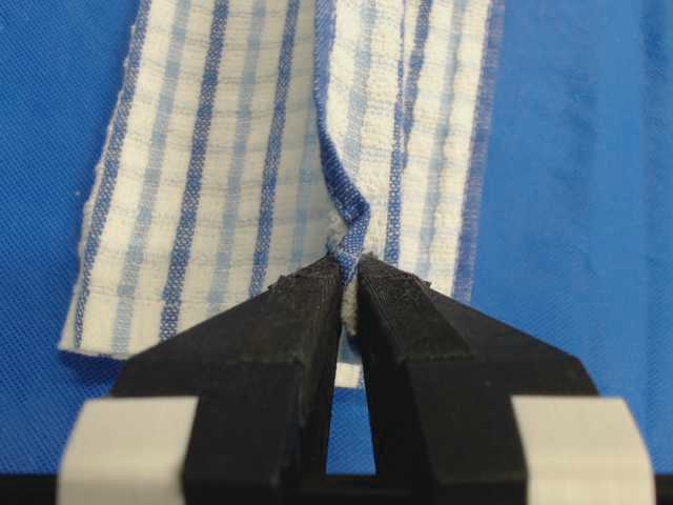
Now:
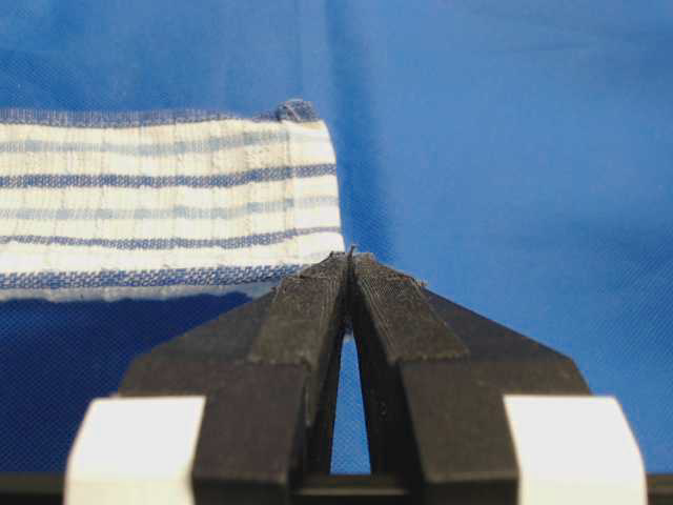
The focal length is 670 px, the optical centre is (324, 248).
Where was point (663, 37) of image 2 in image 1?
out of view
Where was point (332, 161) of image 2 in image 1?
out of view
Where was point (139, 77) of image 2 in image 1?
out of view
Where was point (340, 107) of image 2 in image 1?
out of view
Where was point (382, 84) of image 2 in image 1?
out of view
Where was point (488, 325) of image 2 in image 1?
on the gripper
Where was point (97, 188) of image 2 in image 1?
out of view
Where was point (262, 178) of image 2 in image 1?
out of view
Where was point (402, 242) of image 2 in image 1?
out of view
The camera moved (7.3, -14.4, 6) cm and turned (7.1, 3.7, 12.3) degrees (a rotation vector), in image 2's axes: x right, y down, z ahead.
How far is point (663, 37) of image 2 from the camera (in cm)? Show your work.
Match in image 1: out of view, so can't triangulate
Depth by eye: about 30.2 cm
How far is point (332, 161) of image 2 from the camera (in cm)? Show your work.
Match in image 1: out of view, so can't triangulate
Depth by eye: about 25.8 cm
